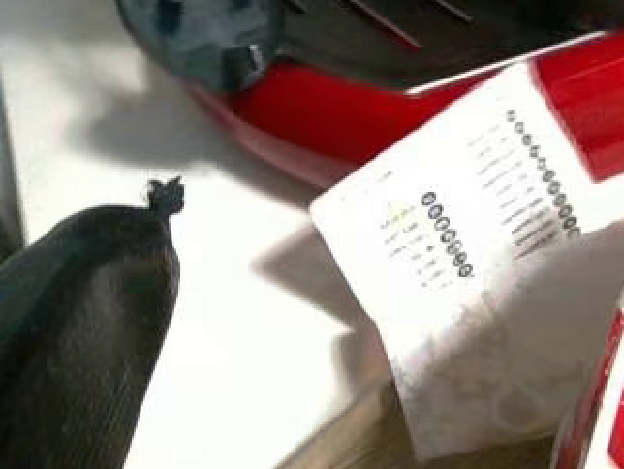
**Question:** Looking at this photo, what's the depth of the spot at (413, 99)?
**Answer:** roughly 20.4cm

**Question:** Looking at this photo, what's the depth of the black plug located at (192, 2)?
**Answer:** roughly 20.3cm

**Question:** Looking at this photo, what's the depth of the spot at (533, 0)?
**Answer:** roughly 23.3cm

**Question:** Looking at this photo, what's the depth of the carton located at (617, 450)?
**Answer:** roughly 8.5cm

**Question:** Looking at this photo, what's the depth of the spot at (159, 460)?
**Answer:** roughly 17.9cm

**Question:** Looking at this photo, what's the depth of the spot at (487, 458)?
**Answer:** roughly 16.2cm

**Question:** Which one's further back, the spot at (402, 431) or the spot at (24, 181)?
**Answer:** the spot at (24, 181)

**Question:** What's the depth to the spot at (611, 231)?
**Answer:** roughly 19.6cm

